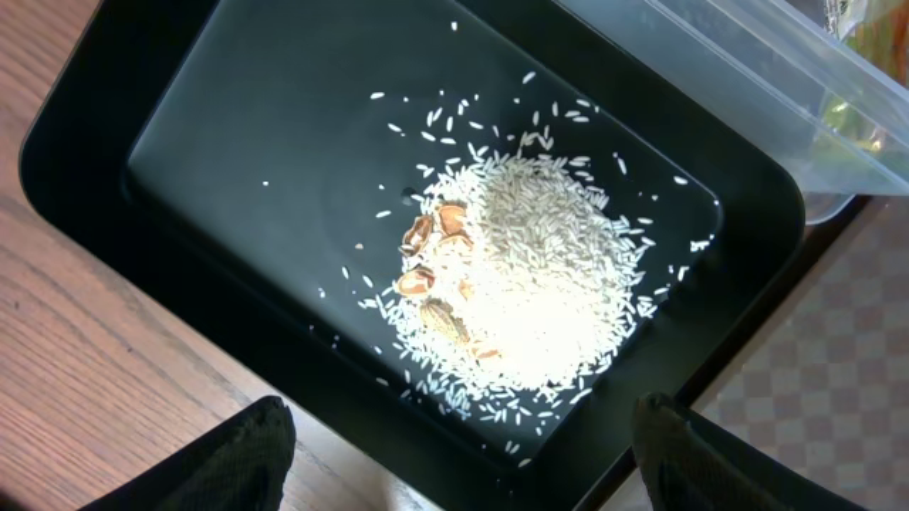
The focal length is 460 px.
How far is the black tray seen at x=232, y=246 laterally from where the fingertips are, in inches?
Left 4.3 inches
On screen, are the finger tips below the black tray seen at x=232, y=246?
Yes
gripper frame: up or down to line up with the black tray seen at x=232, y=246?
Down
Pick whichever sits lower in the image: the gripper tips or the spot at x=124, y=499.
The spot at x=124, y=499
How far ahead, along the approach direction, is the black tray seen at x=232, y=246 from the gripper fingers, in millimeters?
134 millimeters
